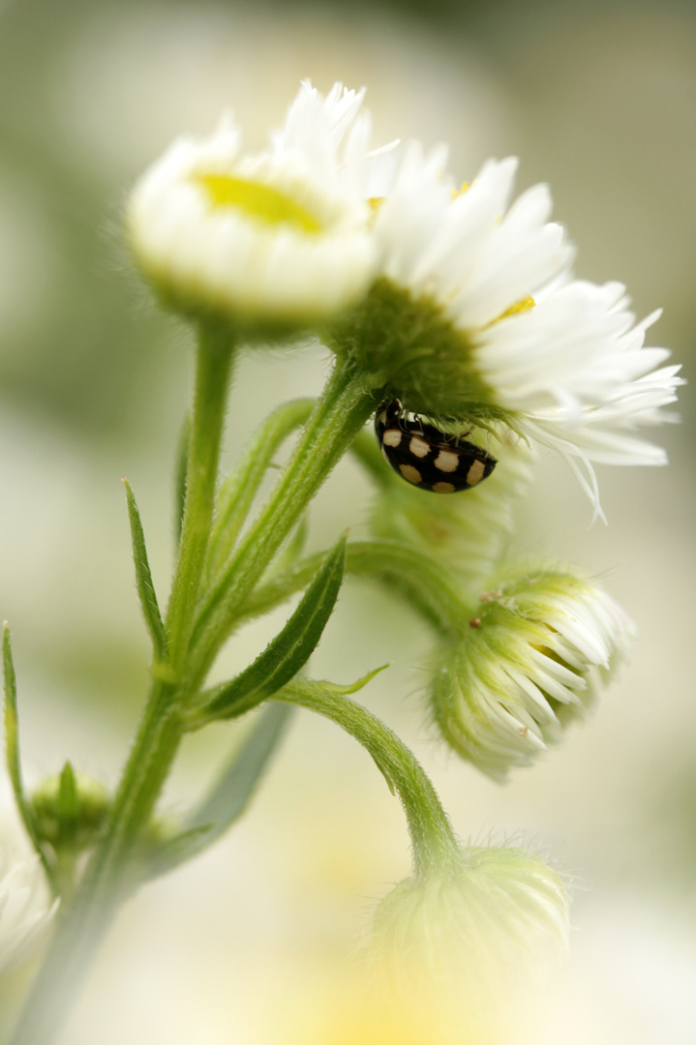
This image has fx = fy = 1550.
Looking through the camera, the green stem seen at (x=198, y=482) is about 52 mm away.
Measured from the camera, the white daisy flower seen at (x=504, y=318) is 53 mm away.
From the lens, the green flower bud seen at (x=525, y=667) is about 59 mm away.
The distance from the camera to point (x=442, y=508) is 69 mm.
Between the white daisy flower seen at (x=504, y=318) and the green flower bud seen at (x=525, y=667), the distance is 14 mm.
